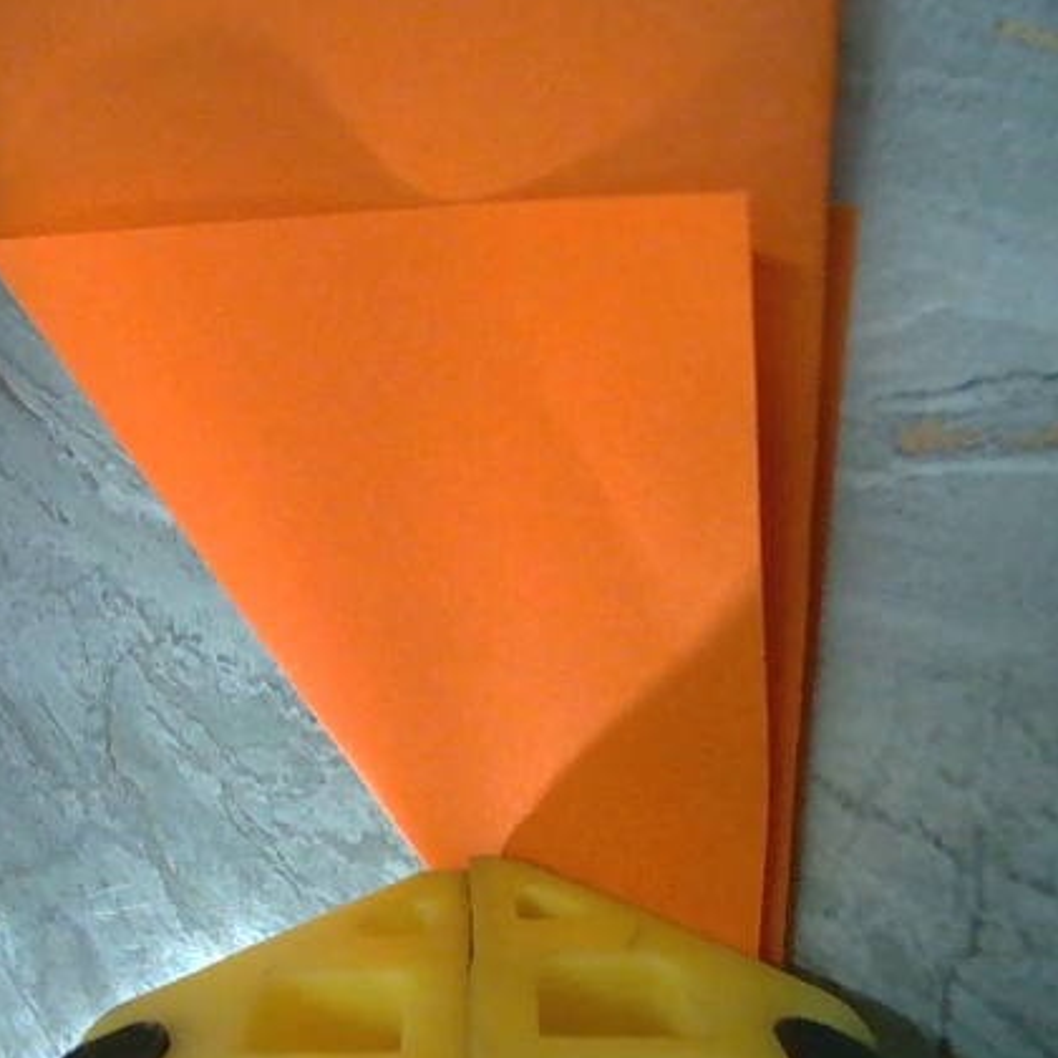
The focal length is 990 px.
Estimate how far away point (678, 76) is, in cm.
6.2
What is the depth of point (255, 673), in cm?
11.4
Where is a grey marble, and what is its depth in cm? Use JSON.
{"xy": [36, 767], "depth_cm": 16.4}
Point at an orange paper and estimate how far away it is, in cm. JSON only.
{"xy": [449, 439], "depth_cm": 8.0}
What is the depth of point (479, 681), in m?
0.084
